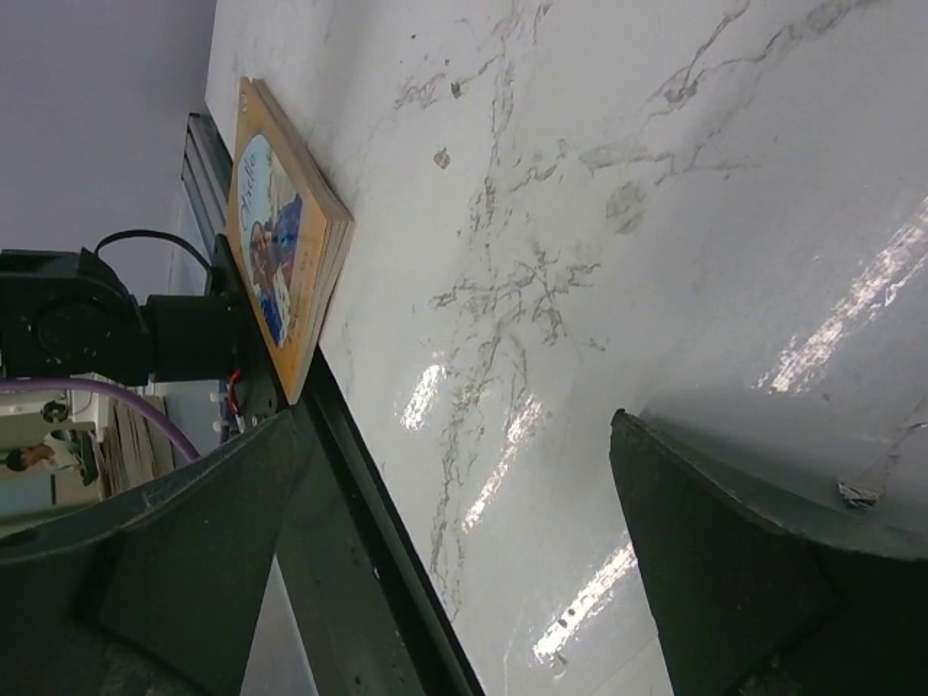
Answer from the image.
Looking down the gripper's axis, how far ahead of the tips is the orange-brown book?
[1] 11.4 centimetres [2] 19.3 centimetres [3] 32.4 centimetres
2
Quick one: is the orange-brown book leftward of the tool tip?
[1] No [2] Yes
2
